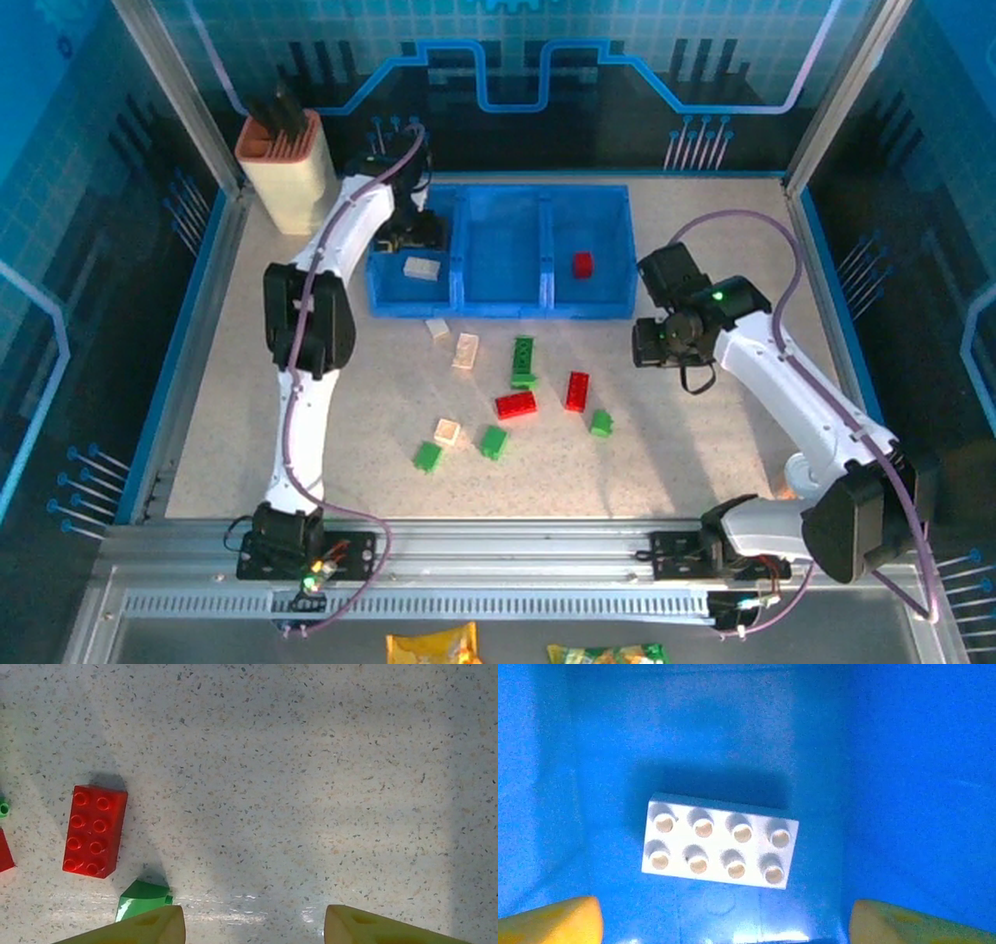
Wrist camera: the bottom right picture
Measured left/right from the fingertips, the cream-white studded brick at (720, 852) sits 0.002 m to the left.
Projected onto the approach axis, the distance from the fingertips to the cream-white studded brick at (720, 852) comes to 0.049 m.
